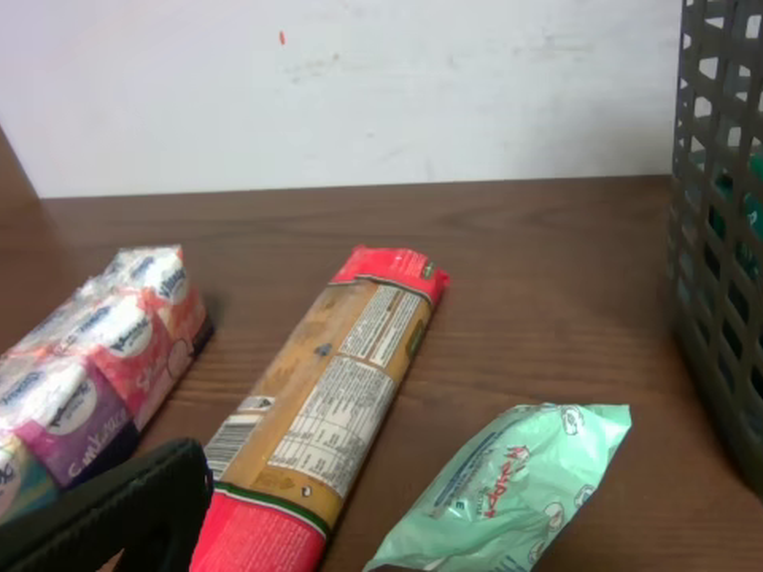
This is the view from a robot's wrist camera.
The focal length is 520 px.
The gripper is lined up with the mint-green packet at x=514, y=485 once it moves 1.0 in right and 4.1 in down.
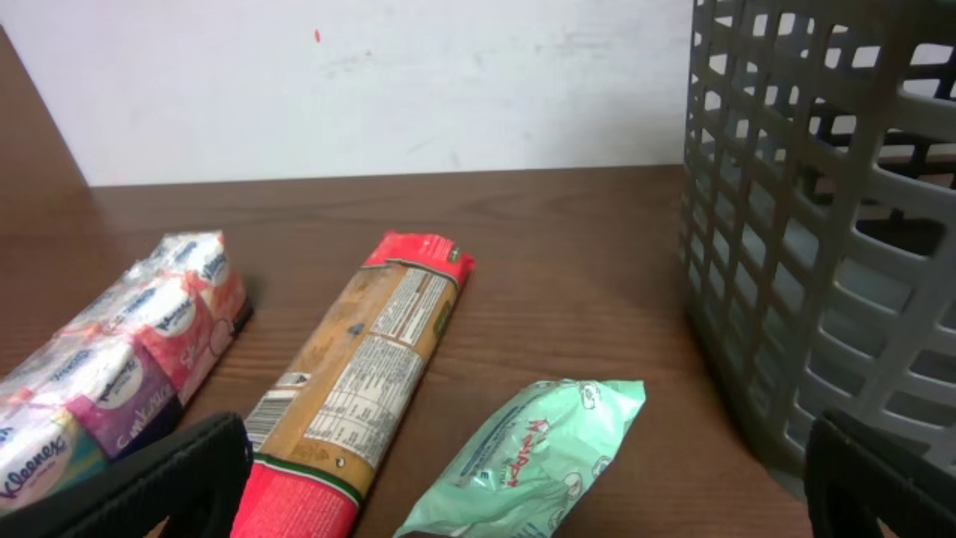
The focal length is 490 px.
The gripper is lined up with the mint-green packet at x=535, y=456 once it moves 1.0 in right and 4.1 in down.
